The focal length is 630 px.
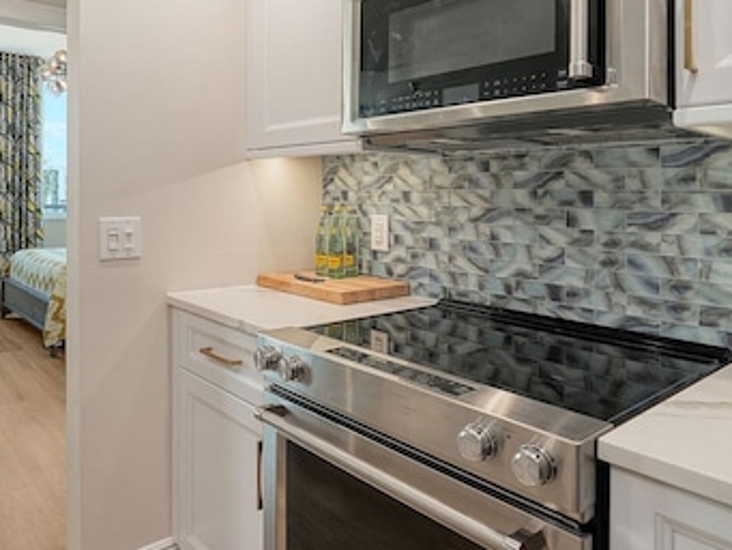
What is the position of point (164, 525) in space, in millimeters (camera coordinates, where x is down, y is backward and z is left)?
(791, -2071, 646)

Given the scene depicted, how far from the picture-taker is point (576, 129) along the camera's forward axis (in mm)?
1303

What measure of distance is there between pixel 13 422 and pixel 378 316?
2.70m

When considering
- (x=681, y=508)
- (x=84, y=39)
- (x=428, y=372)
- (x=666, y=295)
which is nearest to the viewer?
(x=681, y=508)

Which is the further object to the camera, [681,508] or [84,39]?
[84,39]

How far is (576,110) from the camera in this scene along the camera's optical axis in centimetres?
115

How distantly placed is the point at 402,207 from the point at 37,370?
342cm

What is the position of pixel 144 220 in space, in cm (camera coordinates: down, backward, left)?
(-18, -194, 69)

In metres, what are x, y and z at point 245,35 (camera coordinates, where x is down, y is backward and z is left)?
(-0.83, -2.09, 0.42)

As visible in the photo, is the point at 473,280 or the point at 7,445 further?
the point at 7,445

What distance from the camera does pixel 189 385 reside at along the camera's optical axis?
76.7 inches

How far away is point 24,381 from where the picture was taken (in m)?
4.12

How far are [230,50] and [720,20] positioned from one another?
5.03ft

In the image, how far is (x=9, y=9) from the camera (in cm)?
279

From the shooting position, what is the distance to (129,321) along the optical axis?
1.94m

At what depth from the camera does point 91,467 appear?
1906mm

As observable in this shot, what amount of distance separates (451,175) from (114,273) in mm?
1059

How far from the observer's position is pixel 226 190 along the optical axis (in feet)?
6.93

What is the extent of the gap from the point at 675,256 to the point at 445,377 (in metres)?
0.63

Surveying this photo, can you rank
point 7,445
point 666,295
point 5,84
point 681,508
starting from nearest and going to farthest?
point 681,508, point 666,295, point 7,445, point 5,84

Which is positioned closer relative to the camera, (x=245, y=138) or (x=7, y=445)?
(x=245, y=138)

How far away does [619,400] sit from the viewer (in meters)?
1.05

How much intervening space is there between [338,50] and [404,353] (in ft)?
2.96
